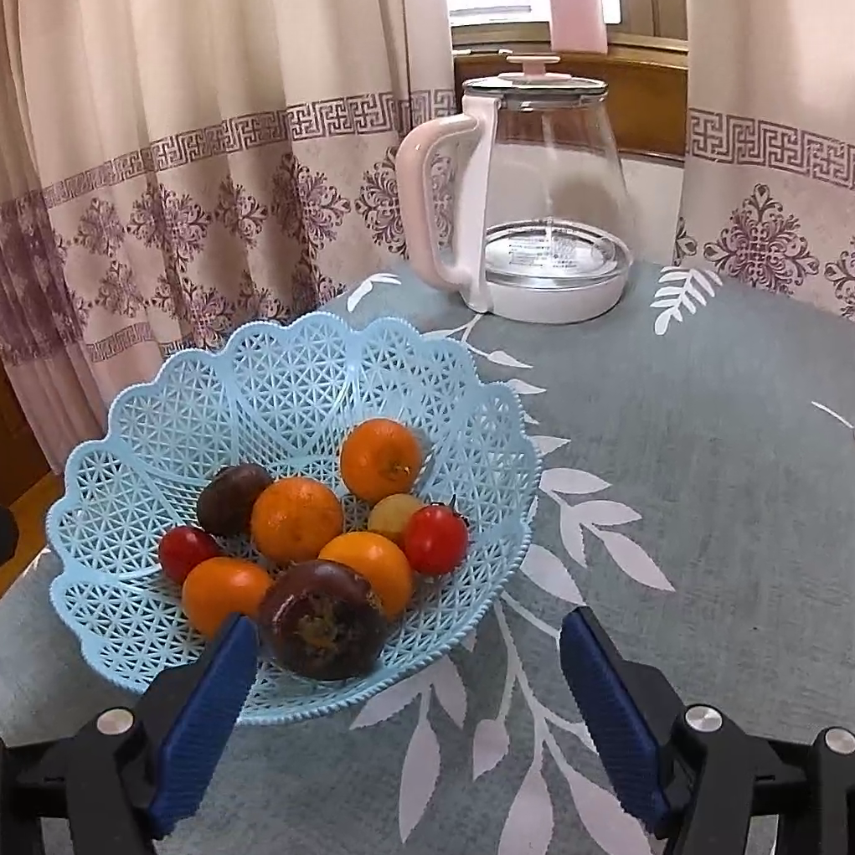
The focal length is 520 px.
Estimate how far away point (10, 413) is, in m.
1.34
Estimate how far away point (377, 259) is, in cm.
61.0
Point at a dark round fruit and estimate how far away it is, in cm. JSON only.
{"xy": [322, 622], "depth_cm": 16.0}
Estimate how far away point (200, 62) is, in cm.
50.2
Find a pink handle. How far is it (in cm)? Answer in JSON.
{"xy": [415, 153], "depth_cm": 28.6}
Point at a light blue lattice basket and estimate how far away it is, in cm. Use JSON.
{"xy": [280, 395], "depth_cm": 28.5}
